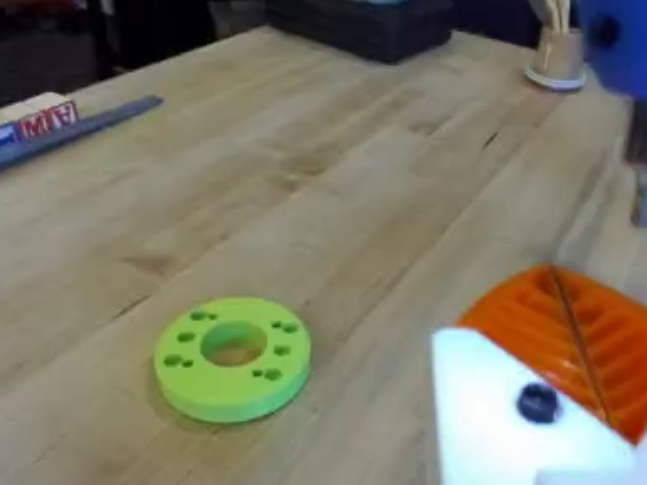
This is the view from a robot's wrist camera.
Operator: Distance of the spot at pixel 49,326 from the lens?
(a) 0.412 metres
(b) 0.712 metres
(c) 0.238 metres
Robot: (a) 0.412 metres
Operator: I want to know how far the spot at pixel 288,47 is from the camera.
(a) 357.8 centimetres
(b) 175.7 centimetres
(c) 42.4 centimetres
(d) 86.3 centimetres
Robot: (d) 86.3 centimetres
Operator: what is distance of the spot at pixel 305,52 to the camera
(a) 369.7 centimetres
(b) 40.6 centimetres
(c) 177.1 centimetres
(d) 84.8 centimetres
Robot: (d) 84.8 centimetres
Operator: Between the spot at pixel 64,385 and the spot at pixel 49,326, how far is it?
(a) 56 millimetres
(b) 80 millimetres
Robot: (a) 56 millimetres
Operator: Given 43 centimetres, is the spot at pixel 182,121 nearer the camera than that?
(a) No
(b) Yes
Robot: (a) No
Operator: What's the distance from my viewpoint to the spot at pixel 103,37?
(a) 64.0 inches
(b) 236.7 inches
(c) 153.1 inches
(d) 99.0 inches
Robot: (d) 99.0 inches
